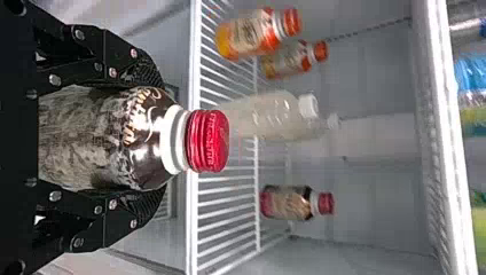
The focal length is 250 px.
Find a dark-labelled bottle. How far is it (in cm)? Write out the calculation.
Pixel: (289, 203)
Opposite edges: (260, 203), (334, 203)
Span in pixels = 334 - 260 = 74 px
Physical span: about 13.2 cm
Distance = focal length * physical span / span in pixels = 250 * 13.2 / 74 = 44.6 cm
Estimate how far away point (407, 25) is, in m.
0.513
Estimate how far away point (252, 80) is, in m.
0.509
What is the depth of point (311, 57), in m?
0.479
